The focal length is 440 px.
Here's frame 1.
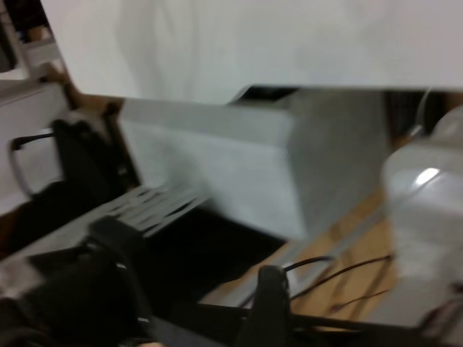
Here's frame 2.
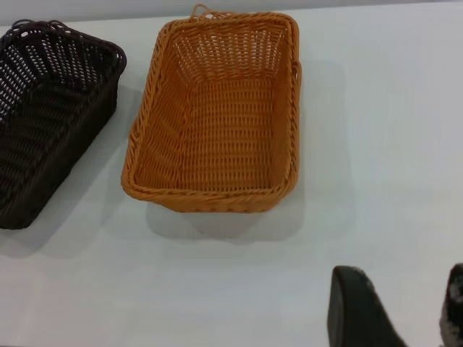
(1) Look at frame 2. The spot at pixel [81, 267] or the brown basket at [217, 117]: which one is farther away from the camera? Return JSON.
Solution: {"value": "brown basket at [217, 117]"}
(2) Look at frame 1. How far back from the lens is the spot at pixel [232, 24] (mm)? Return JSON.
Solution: {"value_mm": 445}
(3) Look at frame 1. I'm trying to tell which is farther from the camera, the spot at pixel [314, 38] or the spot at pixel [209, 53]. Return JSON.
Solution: {"value": "spot at pixel [209, 53]"}
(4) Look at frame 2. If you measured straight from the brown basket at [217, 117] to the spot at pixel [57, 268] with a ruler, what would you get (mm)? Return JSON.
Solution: {"value_mm": 275}
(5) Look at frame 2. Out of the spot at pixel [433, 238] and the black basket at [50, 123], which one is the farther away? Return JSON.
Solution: {"value": "black basket at [50, 123]"}
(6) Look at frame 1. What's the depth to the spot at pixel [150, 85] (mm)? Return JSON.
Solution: {"value_mm": 631}
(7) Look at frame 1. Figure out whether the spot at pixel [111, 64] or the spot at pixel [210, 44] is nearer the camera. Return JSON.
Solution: {"value": "spot at pixel [210, 44]"}
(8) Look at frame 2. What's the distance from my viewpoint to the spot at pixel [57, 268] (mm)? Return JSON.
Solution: {"value_mm": 518}
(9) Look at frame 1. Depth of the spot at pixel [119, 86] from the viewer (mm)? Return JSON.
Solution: {"value_mm": 708}
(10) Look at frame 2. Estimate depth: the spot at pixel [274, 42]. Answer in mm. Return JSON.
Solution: {"value_mm": 582}
